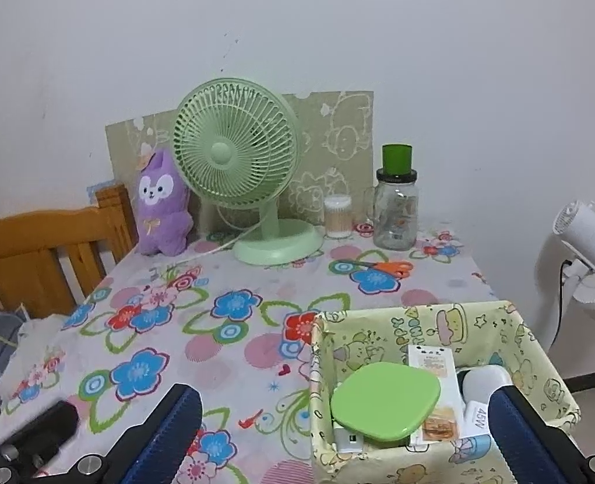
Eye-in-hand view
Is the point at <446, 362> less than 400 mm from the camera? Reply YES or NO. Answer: YES
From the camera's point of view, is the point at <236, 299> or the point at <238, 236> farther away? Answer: the point at <238, 236>
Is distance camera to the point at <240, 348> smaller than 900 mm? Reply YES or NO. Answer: YES
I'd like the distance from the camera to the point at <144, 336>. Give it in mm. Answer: 478 mm
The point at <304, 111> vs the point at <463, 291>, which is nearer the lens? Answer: the point at <463, 291>
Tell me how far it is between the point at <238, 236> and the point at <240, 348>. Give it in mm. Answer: 298 mm
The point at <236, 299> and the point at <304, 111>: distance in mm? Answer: 396 mm
